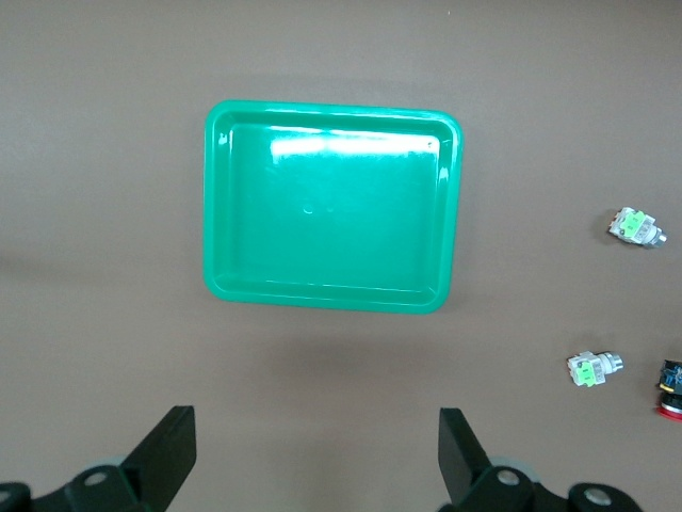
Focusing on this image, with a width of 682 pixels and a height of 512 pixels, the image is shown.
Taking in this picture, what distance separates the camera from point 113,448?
0.637 metres

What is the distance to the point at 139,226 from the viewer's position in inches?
22.95

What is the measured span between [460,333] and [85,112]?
1.983ft

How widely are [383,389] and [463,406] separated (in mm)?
119

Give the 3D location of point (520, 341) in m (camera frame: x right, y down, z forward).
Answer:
(0.250, 0.115, 0.583)

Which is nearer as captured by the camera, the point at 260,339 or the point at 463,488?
the point at 463,488

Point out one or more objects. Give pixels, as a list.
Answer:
- red-capped switch (671, 387)

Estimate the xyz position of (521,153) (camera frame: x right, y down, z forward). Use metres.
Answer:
(0.235, -0.143, 0.545)

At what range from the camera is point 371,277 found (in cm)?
57.8

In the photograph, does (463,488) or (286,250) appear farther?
(286,250)

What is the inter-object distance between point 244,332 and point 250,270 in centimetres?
9.2

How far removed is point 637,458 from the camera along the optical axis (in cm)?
60.2

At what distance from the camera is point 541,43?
20.63 inches

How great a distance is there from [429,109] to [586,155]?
0.216m

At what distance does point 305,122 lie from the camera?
54.5cm

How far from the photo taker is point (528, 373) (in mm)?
590

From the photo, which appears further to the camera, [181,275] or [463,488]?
[181,275]

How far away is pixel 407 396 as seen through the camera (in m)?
0.602
